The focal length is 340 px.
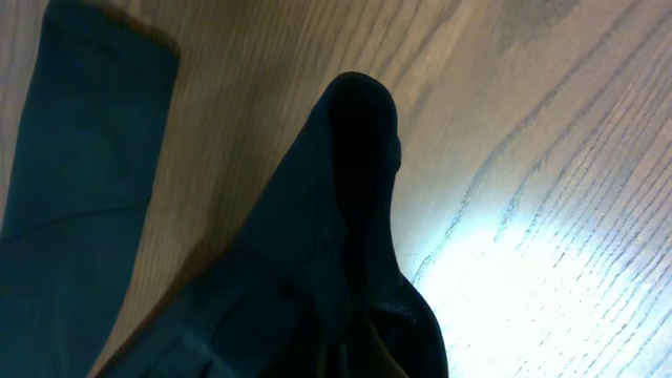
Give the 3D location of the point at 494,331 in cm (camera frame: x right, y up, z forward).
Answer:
(11.0, -9.8, 23.2)

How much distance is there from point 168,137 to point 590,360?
0.324 meters

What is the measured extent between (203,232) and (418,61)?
185 millimetres

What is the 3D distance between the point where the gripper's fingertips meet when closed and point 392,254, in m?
0.142

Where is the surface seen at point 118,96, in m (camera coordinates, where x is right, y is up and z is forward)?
(-0.148, 0.063, 0.233)

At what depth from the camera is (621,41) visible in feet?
0.604

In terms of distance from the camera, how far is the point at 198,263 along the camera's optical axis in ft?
0.828

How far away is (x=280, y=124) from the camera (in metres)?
0.220

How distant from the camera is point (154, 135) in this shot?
0.235 m

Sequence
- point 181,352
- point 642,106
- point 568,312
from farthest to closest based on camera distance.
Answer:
point 181,352, point 568,312, point 642,106

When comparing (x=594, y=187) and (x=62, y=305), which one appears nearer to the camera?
(x=594, y=187)

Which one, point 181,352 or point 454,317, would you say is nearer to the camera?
point 454,317

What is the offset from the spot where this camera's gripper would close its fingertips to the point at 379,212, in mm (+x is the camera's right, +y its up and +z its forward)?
(31, 18, 129)

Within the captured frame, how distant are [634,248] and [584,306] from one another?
47 mm

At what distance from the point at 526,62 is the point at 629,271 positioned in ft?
0.478

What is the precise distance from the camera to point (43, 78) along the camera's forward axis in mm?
237

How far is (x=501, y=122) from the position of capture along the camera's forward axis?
0.662ft

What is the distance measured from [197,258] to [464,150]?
0.200 m

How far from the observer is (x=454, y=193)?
21.5 cm

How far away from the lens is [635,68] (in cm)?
18.6

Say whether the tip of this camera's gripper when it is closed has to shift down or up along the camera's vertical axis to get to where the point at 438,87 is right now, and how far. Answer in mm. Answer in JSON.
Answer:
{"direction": "up", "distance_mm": 94}

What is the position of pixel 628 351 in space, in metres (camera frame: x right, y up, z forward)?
(0.194, -0.108, 0.222)

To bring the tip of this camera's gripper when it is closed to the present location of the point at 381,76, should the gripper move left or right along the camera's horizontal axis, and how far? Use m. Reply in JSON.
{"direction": "right", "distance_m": 0.030}

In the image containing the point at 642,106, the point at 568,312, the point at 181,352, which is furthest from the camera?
the point at 181,352

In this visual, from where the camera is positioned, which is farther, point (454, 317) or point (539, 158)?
point (454, 317)

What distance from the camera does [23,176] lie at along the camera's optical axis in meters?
0.258

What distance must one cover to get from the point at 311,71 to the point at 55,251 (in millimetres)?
250
